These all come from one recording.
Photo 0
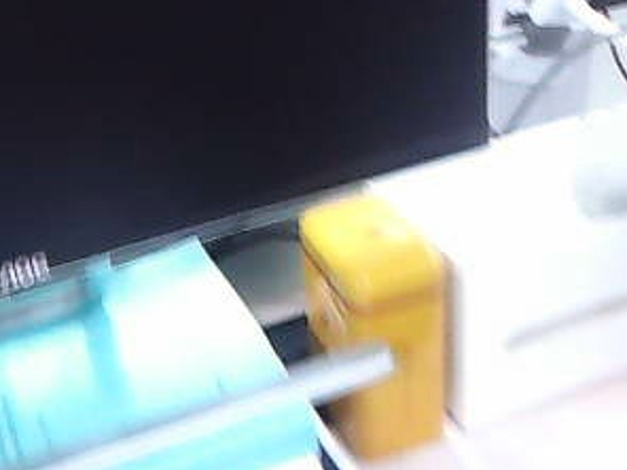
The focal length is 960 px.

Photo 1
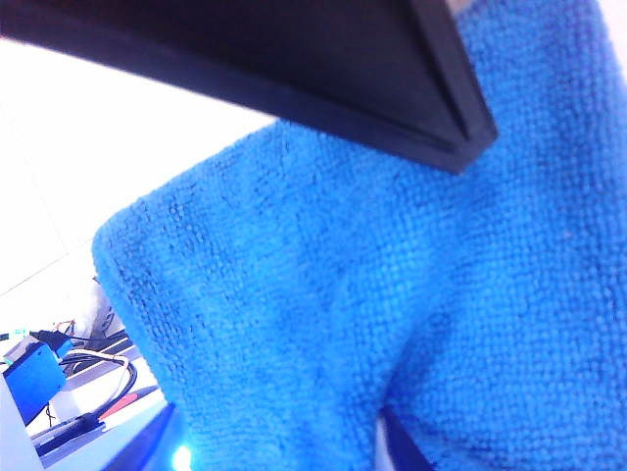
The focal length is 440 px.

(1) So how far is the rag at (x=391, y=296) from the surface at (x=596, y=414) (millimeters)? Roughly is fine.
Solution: 44 millimeters
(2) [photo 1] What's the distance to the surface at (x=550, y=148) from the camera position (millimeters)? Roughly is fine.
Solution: 89 millimeters
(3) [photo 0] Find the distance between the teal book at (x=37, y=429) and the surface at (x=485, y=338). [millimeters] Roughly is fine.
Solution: 270 millimeters
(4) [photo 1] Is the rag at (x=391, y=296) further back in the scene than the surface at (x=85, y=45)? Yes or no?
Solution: yes
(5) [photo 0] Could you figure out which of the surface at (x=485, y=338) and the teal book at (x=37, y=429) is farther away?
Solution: the surface at (x=485, y=338)
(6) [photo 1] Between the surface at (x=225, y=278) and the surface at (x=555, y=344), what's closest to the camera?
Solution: the surface at (x=555, y=344)
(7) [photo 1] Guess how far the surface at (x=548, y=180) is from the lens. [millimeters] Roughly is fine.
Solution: 89 millimeters
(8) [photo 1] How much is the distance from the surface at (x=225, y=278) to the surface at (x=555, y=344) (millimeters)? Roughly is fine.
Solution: 75 millimeters
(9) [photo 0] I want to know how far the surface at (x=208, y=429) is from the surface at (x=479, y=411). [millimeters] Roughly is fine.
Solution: 210 millimeters
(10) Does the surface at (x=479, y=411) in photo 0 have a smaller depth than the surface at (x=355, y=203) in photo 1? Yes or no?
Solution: no
